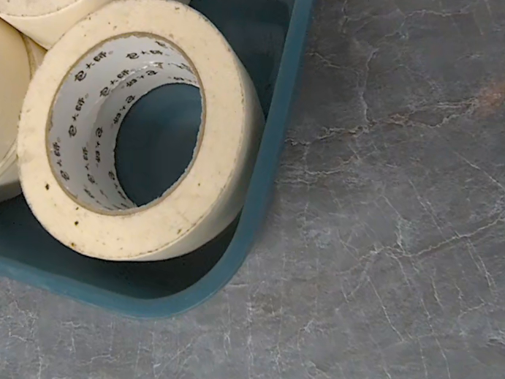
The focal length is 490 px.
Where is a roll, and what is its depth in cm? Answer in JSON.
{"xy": [145, 44], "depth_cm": 24.1}
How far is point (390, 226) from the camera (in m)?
0.249
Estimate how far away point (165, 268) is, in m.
0.235
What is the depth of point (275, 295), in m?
0.259
